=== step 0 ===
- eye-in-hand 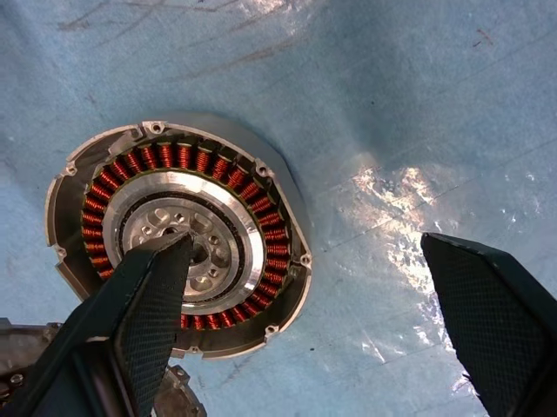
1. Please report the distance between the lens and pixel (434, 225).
5.3 inches
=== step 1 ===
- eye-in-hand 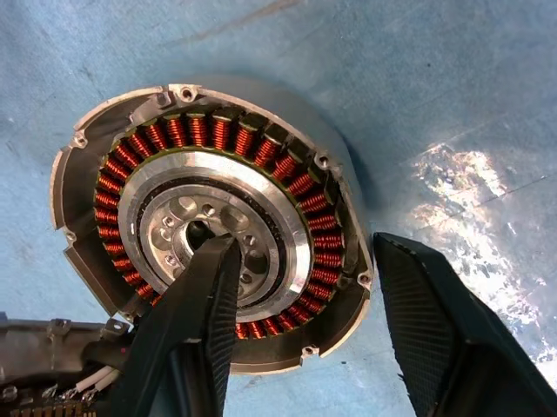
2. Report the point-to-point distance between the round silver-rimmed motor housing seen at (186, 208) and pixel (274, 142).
1.4 inches
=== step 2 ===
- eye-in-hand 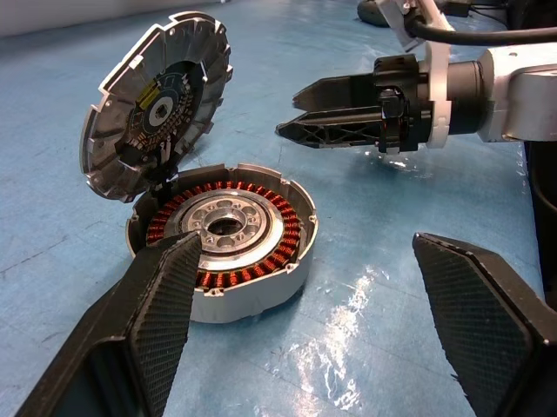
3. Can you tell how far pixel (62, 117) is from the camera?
11.9 inches
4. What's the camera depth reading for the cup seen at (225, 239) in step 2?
6.5 inches
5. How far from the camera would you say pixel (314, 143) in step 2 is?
9.2 inches
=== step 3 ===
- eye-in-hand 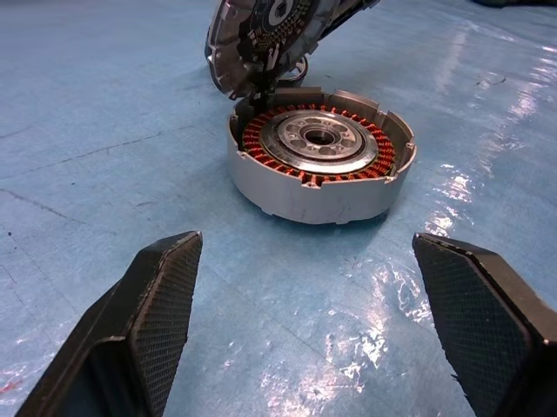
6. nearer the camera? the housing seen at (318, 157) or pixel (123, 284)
Pixel (123, 284)
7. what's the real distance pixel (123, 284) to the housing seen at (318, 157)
4.3 inches
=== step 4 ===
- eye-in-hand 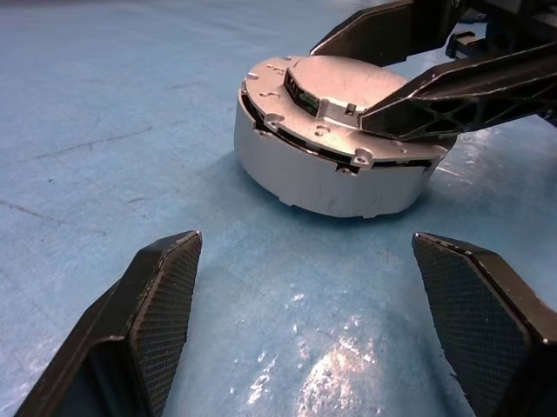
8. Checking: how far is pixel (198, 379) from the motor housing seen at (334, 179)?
3.0 inches
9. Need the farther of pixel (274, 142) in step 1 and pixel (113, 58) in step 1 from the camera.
Pixel (113, 58) in step 1
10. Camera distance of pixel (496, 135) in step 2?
8.2 inches
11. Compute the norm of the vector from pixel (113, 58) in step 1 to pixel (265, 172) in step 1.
2.6 inches
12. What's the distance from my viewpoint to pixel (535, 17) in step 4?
4.5 inches
